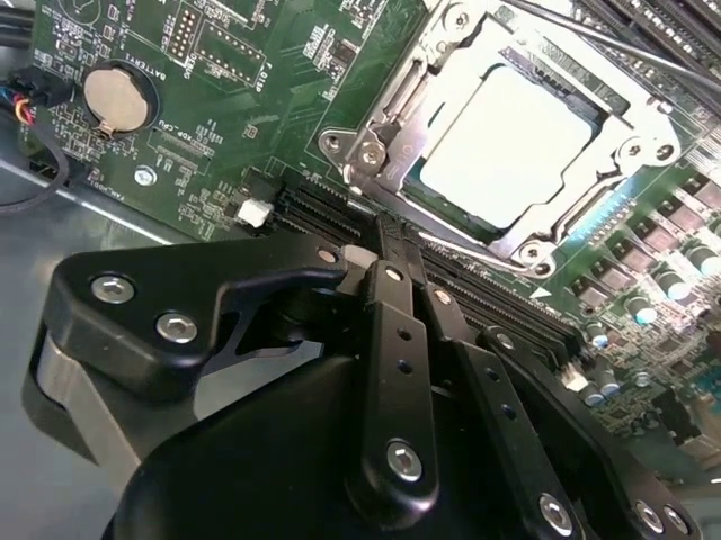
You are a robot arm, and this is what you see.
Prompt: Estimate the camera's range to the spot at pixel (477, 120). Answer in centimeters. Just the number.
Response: 13.6

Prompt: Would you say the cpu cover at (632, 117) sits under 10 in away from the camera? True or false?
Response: True

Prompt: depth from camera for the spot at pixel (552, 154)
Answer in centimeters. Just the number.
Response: 14.1

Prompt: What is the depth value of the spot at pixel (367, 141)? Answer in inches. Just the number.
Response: 5.7

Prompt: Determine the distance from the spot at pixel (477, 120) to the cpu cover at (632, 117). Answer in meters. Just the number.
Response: 0.049

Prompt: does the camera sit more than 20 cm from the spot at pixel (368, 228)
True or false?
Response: False

